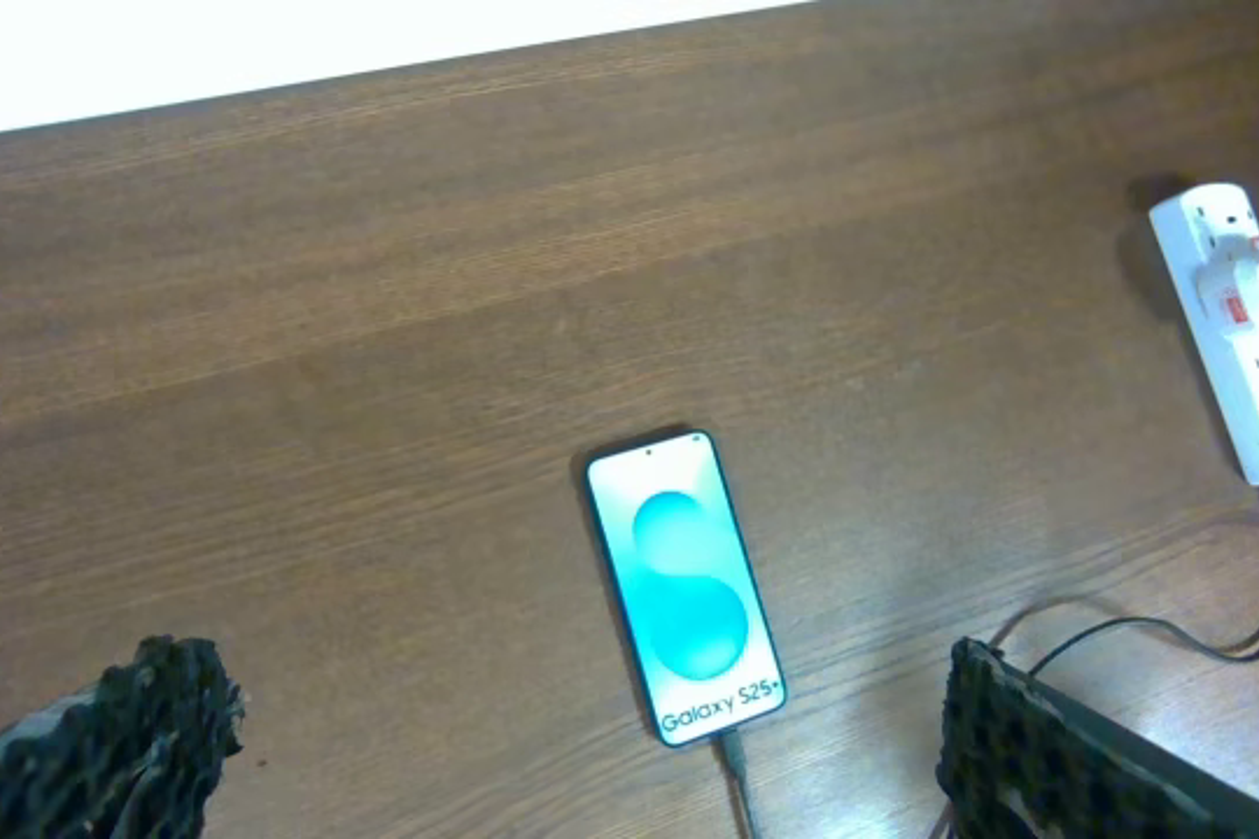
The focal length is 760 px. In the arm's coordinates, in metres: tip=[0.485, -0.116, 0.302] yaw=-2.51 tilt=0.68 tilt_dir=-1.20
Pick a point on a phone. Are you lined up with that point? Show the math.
Phone: pixel (658, 490)
Where the gripper would land if lowered straight down: (477, 599)
Gap right in the image: about 0.095 m
Gap up in the image: about 0.058 m
Image right, in the arm's axes = (cos(yaw), sin(yaw)) = (cos(-2.51), sin(-2.51)) = (-0.807, -0.590)
Image up, in the arm's axes = (-sin(yaw), cos(yaw)) = (0.590, -0.807)
Move = gap right * image right + gap up * image up = 0.095 * (-0.807, -0.590) + 0.058 * (0.590, -0.807) = (-0.042, -0.103) m
New position = tip + move = (0.485, -0.116) + (-0.042, -0.103) = (0.443, -0.219) m
Distance to move = sqrt((-0.042)^2 + (-0.103)^2) = 0.111 m
Lined up (within 0.02 m)? 0.111 >= 0.02, so no
